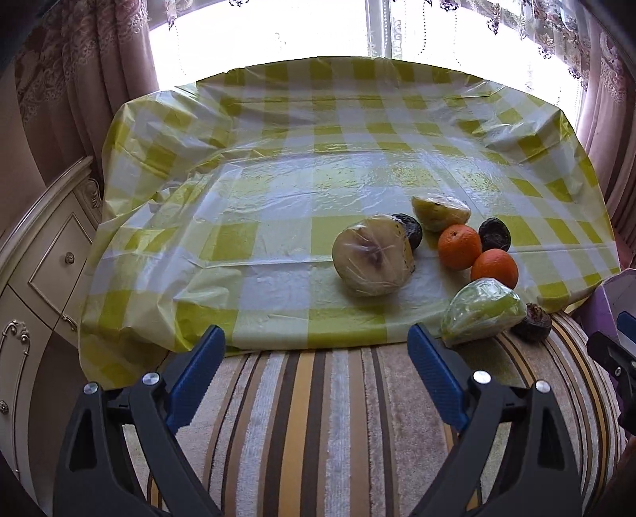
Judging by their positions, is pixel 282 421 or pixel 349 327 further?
pixel 349 327

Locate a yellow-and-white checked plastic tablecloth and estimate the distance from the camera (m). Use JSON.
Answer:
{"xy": [278, 191], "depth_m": 0.302}

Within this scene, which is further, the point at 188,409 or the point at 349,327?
the point at 349,327

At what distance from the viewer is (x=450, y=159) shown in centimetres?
35.0

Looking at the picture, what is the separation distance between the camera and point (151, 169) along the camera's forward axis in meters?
0.335

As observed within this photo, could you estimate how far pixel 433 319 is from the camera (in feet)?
0.553

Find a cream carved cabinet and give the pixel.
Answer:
(36,255)

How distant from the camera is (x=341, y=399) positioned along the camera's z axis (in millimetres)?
125

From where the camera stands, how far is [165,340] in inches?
6.38

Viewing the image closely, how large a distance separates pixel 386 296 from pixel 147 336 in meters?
0.199

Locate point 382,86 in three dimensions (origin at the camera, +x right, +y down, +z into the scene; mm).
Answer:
(168, -453, 498)

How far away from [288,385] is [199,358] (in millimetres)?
76

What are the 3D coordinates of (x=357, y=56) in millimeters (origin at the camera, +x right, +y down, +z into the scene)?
(106, -534, 466)

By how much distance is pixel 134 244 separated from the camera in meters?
0.222

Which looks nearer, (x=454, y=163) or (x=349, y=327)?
(x=349, y=327)

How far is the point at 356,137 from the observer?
1.375ft

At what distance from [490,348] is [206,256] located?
0.264m

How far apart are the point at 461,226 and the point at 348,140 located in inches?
12.11

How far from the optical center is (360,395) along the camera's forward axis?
12.6cm
